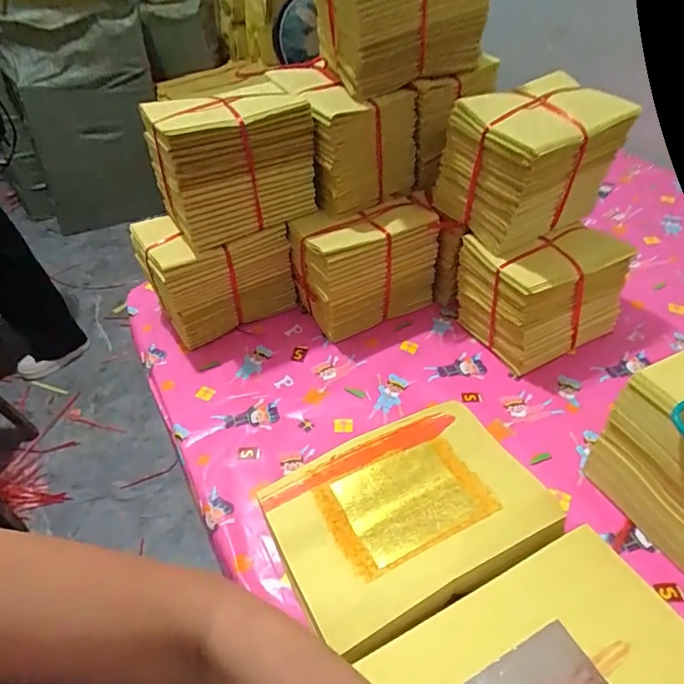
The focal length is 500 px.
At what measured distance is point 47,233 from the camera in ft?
7.644

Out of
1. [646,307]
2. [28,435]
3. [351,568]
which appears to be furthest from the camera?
[28,435]

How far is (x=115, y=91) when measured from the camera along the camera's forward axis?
2.004m

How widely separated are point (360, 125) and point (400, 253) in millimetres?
154

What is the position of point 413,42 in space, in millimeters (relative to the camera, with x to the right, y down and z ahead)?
(78, -325, 548)

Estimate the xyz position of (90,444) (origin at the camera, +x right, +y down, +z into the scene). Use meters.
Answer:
(-0.732, 0.297, 1.467)

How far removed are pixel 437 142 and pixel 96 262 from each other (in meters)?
1.943

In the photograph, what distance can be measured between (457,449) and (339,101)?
40.7 centimetres

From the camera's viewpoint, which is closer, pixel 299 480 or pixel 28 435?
pixel 299 480

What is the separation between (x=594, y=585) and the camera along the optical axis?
0.399 metres

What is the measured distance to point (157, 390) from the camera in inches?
24.57

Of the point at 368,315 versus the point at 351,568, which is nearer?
the point at 351,568

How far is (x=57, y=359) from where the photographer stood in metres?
1.720

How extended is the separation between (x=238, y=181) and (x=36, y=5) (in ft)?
7.858

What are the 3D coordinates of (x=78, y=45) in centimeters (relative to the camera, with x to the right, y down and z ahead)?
(-112.1, -126.3, 214.8)

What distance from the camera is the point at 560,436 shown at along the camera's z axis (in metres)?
0.538

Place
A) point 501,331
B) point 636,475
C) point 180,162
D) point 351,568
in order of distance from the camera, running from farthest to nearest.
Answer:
point 501,331 → point 180,162 → point 636,475 → point 351,568

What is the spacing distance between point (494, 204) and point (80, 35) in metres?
2.221

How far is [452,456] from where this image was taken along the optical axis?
48.7cm

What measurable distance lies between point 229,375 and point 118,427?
3.517 feet

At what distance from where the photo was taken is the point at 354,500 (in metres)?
0.454

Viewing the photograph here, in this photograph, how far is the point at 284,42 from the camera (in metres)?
1.199

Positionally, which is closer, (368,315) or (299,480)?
(299,480)
